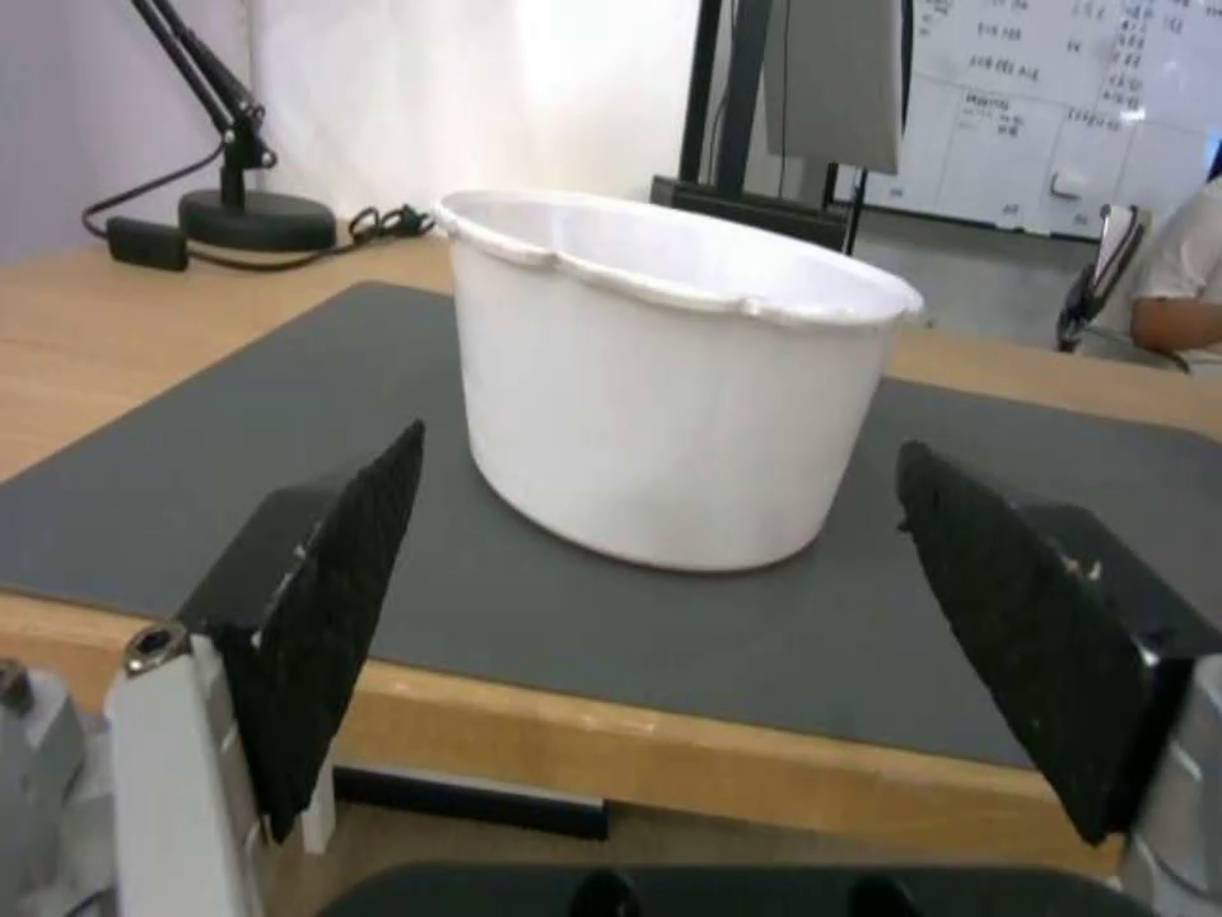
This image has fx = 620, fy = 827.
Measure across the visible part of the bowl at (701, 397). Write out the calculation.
Physical size ≈ 18.2 cm
Edge pixels: (457, 336), (857, 436)
Size in the image = √((857 - 457)² + (436 - 336)²) = 412 px
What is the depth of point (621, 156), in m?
0.79
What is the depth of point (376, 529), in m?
0.11
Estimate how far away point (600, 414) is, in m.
0.24
